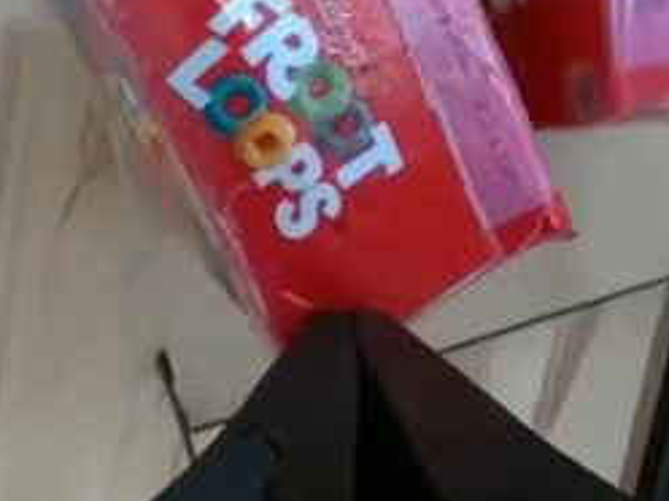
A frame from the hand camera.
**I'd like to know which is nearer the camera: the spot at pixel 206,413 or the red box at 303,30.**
red box at 303,30

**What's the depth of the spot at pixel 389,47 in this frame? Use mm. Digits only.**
100

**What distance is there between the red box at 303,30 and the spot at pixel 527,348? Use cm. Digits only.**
22.7

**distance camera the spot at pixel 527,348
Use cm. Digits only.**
30.6

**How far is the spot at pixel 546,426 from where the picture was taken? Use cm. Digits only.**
31.5

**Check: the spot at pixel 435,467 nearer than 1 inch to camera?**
no

